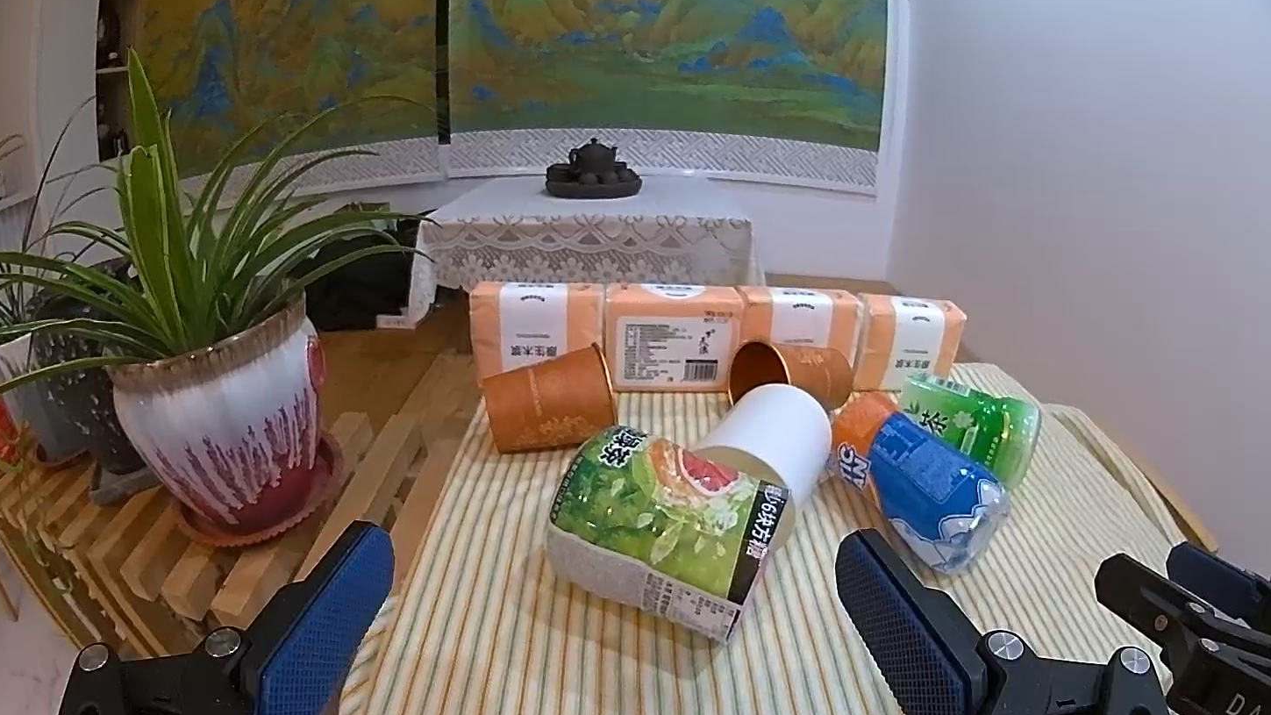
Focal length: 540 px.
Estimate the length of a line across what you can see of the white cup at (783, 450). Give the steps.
True size: about 6.6 cm
Edge pixels: (733, 406), (817, 479)
Size in the image = sqrt((817 - 733)^2 + (479 - 406)^2) = 111 px
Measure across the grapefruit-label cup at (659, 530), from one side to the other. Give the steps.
True size: about 7.7 cm
Edge pixels: (630, 604), (692, 452)
Size in the image = sqrt((692 - 630)^2 + (604 - 452)^2) = 164 px
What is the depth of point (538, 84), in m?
1.583
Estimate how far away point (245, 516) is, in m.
0.290
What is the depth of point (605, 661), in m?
0.234
